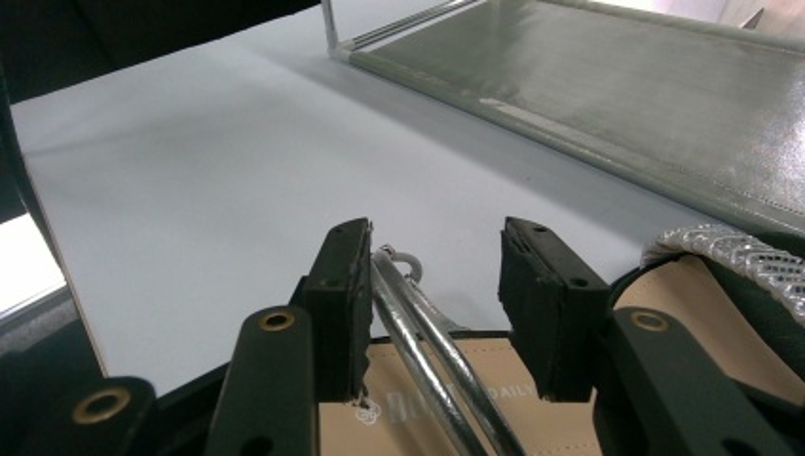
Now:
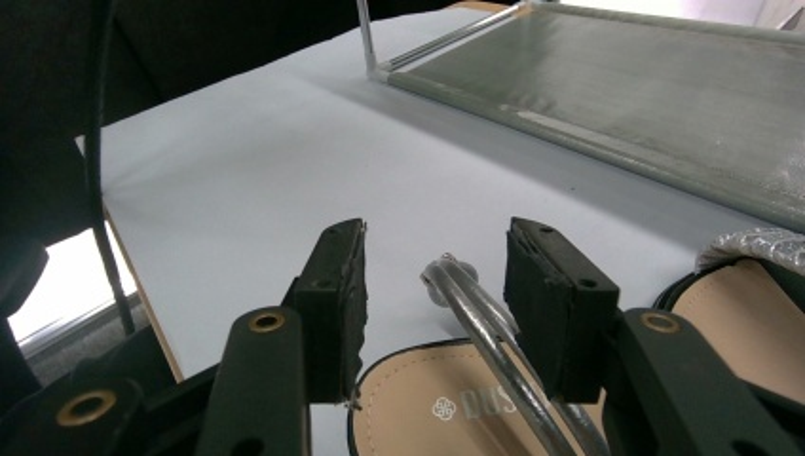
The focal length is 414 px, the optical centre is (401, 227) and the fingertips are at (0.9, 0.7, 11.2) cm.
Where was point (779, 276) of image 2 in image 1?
[717, 273]
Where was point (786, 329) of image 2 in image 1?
[720, 326]
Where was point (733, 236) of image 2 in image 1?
[677, 232]
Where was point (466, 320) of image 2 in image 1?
[388, 317]
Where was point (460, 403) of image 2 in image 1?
[386, 406]
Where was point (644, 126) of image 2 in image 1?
[603, 117]
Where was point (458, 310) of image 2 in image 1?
[382, 307]
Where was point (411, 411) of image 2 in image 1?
[333, 414]
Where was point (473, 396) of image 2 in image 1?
[399, 398]
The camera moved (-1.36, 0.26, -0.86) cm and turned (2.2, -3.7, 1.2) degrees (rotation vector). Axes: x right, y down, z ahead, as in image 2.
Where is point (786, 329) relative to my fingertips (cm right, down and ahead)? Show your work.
Same point in image 1: (720, 326)
Lens distortion: small
Without the rotation = (720, 326) rotated by (-2.2, 3.7, -1.2) degrees = (771, 341)
Disparity in x = 771 - 786 = -15 px
Pixels from centre = 771 - 401 = 370 px
Depth = (focal length · move right - pixels from centre · move ahead) / disparity = (414 · (-1.36) - 370 · (-0.86)) / (-15) = (-563.04 - (-318.2)) / (-15) = -244.84 / (-15) = 16.3 cm
Right of the camera ≈ 15.3 cm
Down from the camera ≈ 4.1 cm
Offset = (right, down, depth) - fingertips = (15.3, 4.1, 16.3) - (0.9, 0.7, 11.2) = (14.4, 3.4, 5.1) cm
Between the fingers? no
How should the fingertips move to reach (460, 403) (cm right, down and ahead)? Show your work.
Same point in image 1: (386, 406)
Lens distortion: small
Without the rotation = (386, 406) rotated by (-2.2, 3.7, -1.2) degrees = (417, 425)
Disparity in x = 417 - 460 = -43 px
Pixels from centre = 417 - 401 = 16 px
Depth = (focal length · move right - pixels from centre · move ahead) / disparity = (414 · (-1.36) - 16 · (-0.86)) / (-43) = (-563.04 - (-13.76)) / (-43) = -549.28 / (-43) = 12.8 cm
Right of the camera = (x - centre x) · depth / focal length = (460 - 401) · 12.8 / 414 = 1.8 cm
Down from the camera = (y - centre y) · depth / focal length = (403 - 227) · 12.8 / 414 = 5.4 cm
Offset = (right, down, depth) - fingertips = (1.8, 5.4, 12.8) - (0.9, 0.7, 11.2) = (0.9, 4.7, 1.6) cm
Between the fingers? no
